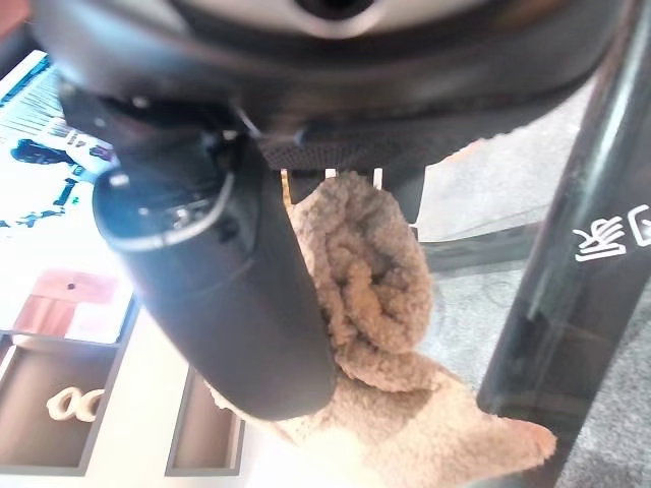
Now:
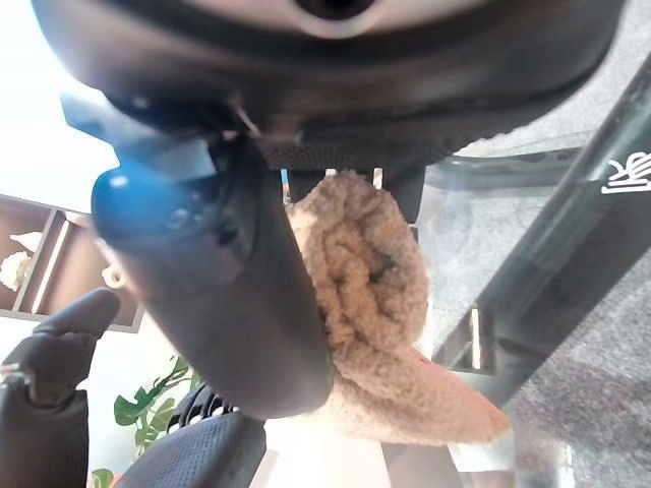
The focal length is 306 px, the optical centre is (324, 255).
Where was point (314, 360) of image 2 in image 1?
moved
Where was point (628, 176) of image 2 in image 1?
[597, 242]
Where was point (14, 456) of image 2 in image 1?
out of view
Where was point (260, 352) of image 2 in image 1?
on the gripper
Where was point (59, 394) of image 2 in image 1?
out of view
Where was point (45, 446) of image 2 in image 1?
out of view
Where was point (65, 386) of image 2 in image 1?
out of view
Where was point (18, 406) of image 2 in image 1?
out of view
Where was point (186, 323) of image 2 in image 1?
on the gripper
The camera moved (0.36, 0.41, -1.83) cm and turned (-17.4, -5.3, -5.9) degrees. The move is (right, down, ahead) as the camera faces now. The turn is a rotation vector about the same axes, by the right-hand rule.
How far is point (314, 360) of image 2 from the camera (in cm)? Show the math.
Match in image 1: it moved, so can't triangulate
Estimated depth ≈ 8.0 cm
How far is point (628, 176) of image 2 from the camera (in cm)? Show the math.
Match in image 1: (597, 242)
Lens distortion: small
Without the rotation = (597, 242) rotated by (17.4, 5.3, 5.9) degrees = (673, 174)
Parallax in x = 673 − 628 = 45 px
Pixels from centre = 673 − 324 = 349 px
Depth = (focal length × move right − pixels from centre × move ahead) / parallax = (306 × 0.36 − 349 × (-1.83)) / 45 = (110.16 − (-638.67)) / 45 = 748.83 / 45 = 16.6 cm
